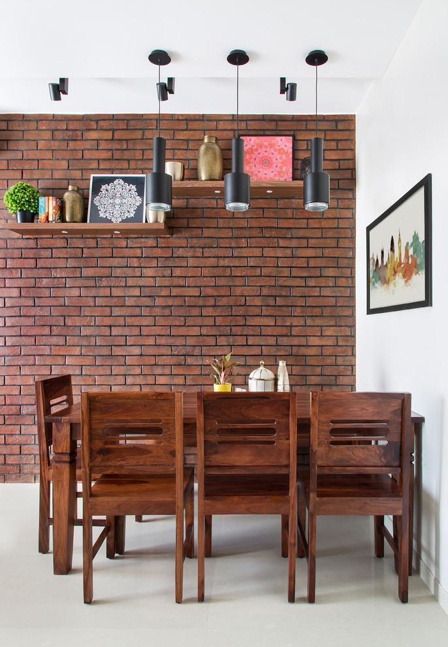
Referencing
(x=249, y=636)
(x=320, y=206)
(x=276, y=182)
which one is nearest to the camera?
(x=249, y=636)

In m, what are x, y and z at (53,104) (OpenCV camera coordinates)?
(-1.30, -1.67, 3.47)

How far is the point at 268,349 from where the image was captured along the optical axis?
3.54 meters

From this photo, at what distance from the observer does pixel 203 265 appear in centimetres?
355

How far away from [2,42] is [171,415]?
2332mm

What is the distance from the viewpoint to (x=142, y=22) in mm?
2400

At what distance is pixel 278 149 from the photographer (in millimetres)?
3525

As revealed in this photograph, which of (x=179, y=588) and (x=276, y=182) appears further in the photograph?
(x=276, y=182)

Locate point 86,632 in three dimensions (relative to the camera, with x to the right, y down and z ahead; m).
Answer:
(-0.55, 1.24, 1.83)

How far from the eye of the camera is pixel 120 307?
11.7ft

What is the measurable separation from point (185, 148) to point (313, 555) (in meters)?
2.95

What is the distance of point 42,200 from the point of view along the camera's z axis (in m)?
3.43

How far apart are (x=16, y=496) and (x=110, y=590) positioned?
157cm

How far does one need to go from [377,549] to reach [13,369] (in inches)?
113

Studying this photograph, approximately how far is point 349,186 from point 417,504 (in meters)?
2.34

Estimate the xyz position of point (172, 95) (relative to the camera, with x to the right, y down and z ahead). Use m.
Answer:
(-0.38, -1.67, 3.33)

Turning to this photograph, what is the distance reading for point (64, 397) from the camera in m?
3.11

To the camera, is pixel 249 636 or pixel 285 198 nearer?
pixel 249 636

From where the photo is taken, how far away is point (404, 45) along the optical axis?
2.50m

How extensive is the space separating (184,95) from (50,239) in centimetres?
149

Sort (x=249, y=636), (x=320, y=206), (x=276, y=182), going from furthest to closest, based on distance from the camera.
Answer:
(x=276, y=182) > (x=320, y=206) > (x=249, y=636)

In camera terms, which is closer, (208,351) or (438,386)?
(438,386)

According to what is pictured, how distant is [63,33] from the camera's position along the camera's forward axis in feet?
8.18
